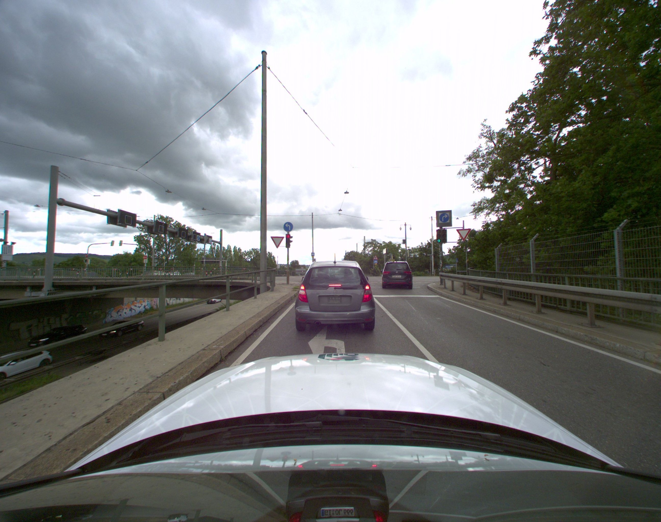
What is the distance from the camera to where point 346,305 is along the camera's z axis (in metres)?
5.15

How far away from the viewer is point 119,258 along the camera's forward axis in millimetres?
58626

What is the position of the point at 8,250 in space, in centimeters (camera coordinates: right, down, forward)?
(-5126, -141, 3878)

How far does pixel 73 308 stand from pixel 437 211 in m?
44.3

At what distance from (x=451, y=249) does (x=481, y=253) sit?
124 feet

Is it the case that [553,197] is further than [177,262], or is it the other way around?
[177,262]

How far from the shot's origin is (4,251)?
38.1m

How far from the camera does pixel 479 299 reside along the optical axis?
29.9ft

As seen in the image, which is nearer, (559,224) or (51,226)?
(559,224)

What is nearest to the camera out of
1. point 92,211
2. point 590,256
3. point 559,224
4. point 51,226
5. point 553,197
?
point 559,224

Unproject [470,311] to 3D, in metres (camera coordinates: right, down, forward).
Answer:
(4.11, 1.55, 7.51)

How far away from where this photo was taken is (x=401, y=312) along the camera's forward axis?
7357mm

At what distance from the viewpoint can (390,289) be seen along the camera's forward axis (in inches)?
549

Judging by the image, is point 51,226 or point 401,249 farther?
point 401,249

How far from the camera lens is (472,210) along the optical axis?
19895 millimetres

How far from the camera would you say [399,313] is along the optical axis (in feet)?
24.0

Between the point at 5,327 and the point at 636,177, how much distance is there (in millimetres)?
47295

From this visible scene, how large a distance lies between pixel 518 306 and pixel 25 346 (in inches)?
1644

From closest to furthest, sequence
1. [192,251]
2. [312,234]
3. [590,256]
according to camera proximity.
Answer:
[590,256] < [312,234] < [192,251]

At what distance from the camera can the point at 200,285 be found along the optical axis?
17.8 meters

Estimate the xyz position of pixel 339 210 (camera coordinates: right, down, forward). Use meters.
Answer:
(0.63, -6.47, 33.20)

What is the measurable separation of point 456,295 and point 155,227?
1139 inches

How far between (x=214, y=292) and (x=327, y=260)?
15.0 meters
